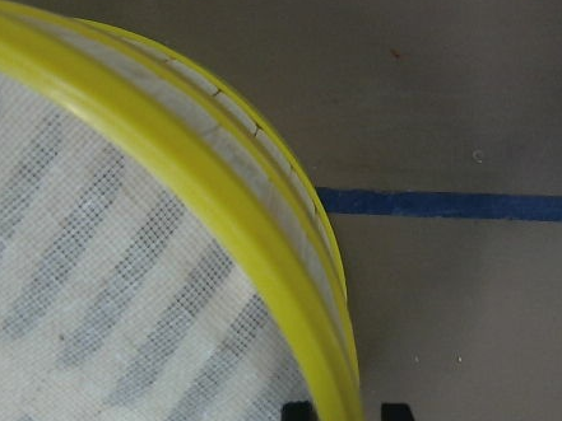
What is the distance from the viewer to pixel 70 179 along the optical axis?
13.8 cm

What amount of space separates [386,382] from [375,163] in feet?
0.309

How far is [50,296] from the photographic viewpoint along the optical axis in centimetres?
14.5

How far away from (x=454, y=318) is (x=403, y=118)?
0.085 metres

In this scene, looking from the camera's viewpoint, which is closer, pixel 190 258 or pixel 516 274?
pixel 190 258

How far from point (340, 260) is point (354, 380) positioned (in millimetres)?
111

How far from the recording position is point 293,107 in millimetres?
220

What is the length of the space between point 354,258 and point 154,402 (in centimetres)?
10.8

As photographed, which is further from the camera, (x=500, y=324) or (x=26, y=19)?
(x=500, y=324)

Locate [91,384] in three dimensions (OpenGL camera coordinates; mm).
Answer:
(-48, -44, -151)

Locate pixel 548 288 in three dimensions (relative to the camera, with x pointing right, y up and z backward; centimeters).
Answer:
(10.8, -3.1, -23.5)

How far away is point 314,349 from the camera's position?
0.114m

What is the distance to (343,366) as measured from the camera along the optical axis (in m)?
0.118

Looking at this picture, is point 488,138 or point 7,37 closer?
point 7,37

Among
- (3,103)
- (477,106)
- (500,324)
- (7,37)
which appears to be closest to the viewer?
(7,37)

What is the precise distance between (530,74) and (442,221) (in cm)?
6.3

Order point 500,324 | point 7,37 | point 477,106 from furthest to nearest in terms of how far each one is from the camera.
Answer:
point 500,324
point 477,106
point 7,37

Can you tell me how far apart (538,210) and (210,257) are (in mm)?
145

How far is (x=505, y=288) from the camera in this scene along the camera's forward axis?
0.235m

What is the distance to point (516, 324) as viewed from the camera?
23.9 centimetres

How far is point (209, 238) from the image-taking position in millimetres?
140

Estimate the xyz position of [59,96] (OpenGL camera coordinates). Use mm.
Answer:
(-38, 19, -103)

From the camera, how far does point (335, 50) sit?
21.4 cm
